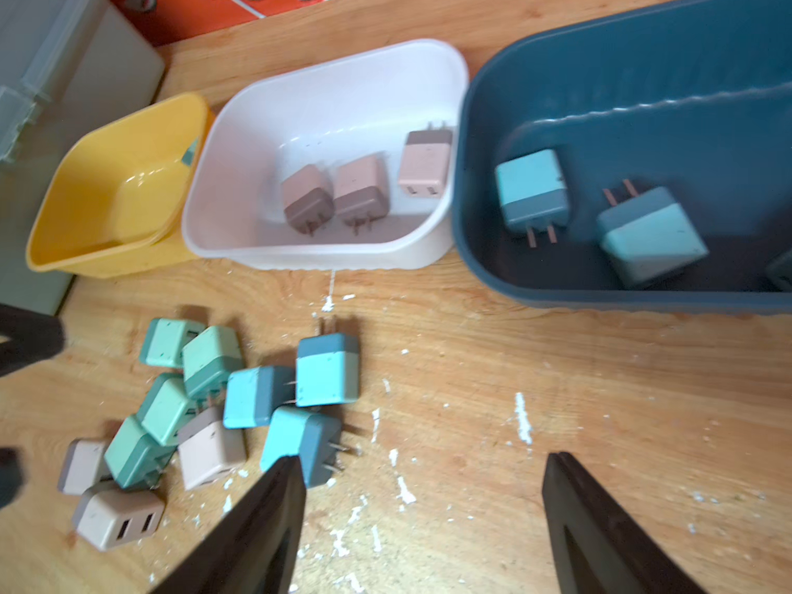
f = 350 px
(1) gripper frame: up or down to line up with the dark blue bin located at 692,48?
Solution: Up.
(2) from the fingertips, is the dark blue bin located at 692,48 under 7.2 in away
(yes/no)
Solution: No.
